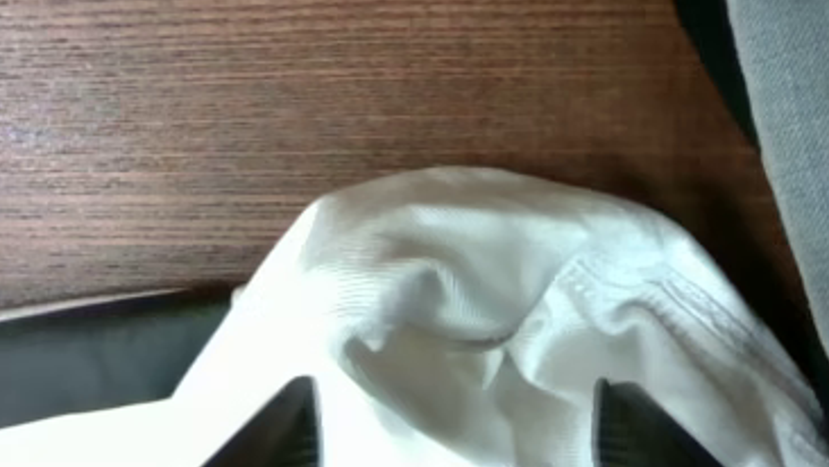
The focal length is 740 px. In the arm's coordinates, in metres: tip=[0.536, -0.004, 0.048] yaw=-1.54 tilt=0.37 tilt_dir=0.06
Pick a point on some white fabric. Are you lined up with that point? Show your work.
White fabric: at (465, 289)
Spot straight below the gripper: (477, 334)
Error right in the picture ≈ -0.002 m
Error up in the picture ≈ 0.008 m
Picture right, in the arm's axes = (cos(yaw), sin(yaw)) = (cos(-1.54), sin(-1.54)) = (0.031, -1.000)
Picture up, in the arm's axes = (-sin(yaw), cos(yaw)) = (1.000, 0.031)
Move = error right × picture right + error up × picture up = -0.002 × (0.031, -1.000) + 0.008 × (1.000, 0.031) = (0.008, 0.002) m
New position = tip + move = (0.536, -0.004) + (0.008, 0.002) = (0.544, -0.002) m
Distance to move = √(0.008² + 0.002²) = 0.008 m
Lined up (within 0.02 m)? 0.008 < 0.02, so yes
